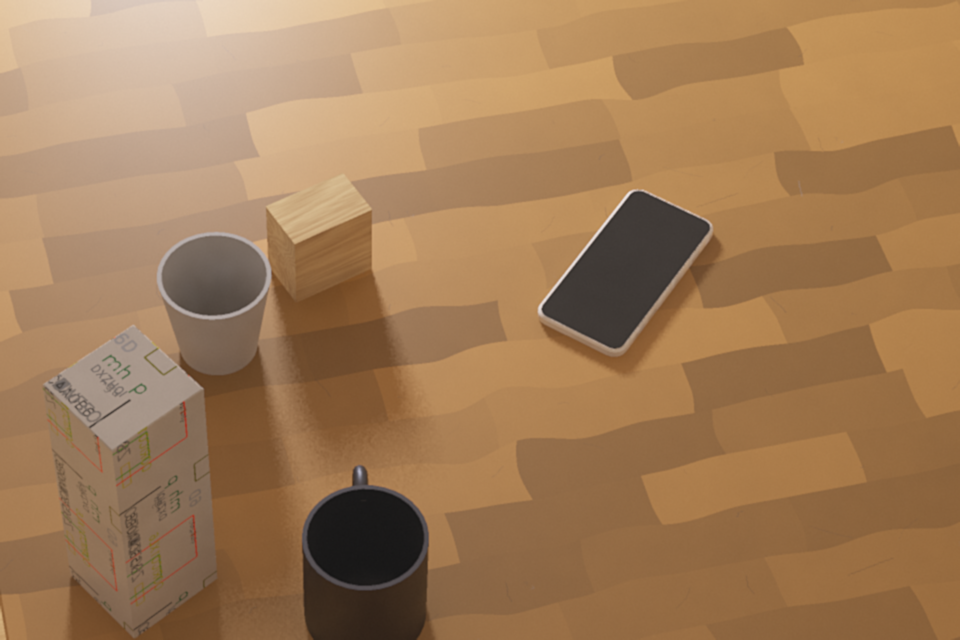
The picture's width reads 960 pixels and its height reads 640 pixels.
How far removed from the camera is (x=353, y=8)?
2.155 m

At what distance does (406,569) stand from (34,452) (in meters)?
0.278

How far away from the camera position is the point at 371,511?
1.770m

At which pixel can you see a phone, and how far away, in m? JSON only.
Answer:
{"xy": [625, 273], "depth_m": 1.978}

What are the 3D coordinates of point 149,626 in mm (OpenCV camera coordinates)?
(-219, 203, 1778)

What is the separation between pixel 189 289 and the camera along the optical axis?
1.919 m

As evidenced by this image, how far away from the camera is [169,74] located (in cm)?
210.1

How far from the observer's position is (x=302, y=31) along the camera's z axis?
213.6 centimetres

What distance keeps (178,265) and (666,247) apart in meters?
0.365

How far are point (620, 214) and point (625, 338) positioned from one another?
11.9cm

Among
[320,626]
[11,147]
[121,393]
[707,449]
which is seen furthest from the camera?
[11,147]

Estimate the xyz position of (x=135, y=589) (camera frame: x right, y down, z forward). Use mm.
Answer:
(-223, 174, 1735)

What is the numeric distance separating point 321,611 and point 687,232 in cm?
44.9

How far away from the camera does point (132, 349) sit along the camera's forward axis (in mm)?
1661

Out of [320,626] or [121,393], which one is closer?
[121,393]

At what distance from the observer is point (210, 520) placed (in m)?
1.751

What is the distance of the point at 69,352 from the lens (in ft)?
6.312

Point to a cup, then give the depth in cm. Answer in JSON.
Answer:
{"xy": [215, 290], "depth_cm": 193.0}

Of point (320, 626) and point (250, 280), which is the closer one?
point (320, 626)
